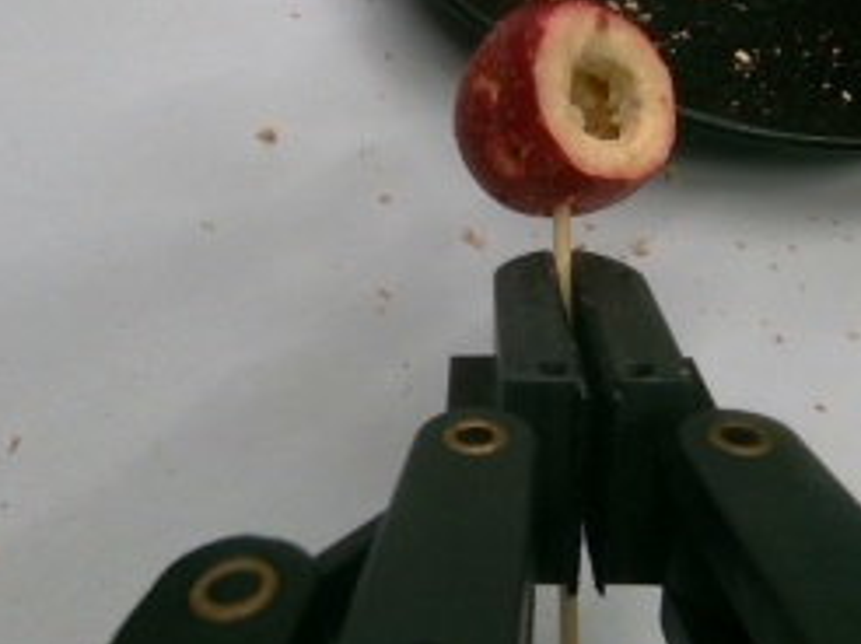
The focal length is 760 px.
| the cored red fruit at (561, 120) est. width (mm) | 25 |
| the cored red fruit at (561, 120) → the black textured plate at (824, 1) length (mm) | 200 |
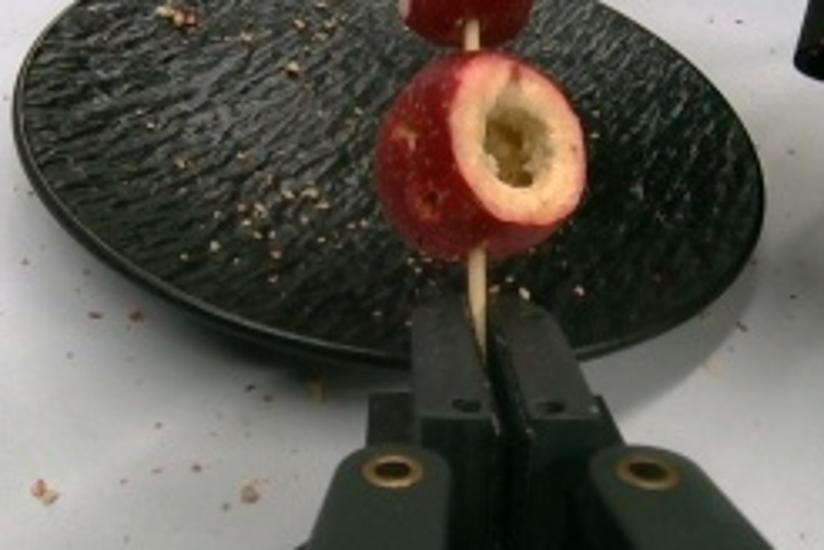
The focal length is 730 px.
| the cored red fruit at (477, 162) → the black textured plate at (212, 78) length (mm) | 159 |
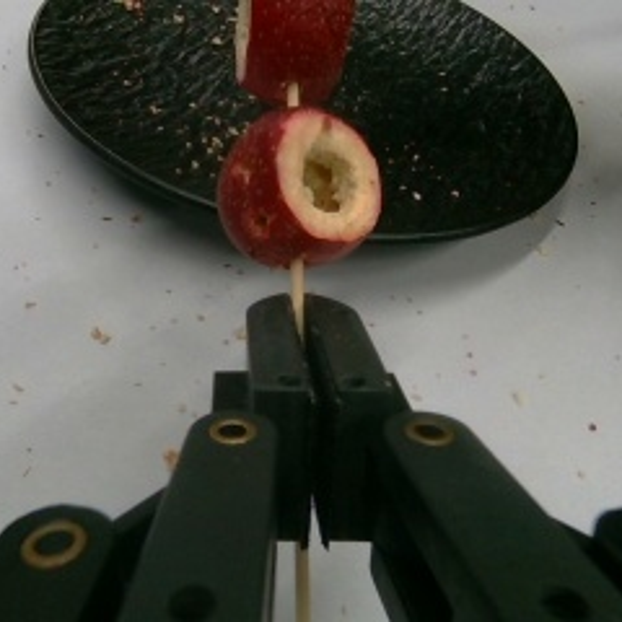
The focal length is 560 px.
| the cored red fruit at (296, 193) → the black textured plate at (454, 102) length (mm) | 184 |
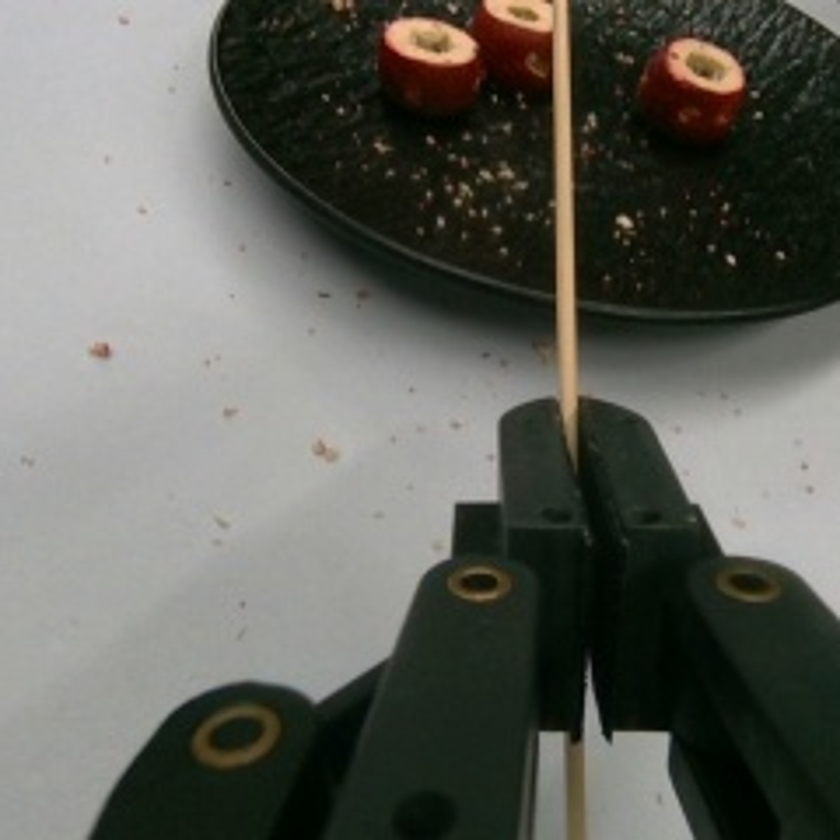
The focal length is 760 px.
| the plate at (736, 232) → the cored red fruit at (691, 96) length (mm) | 47 |
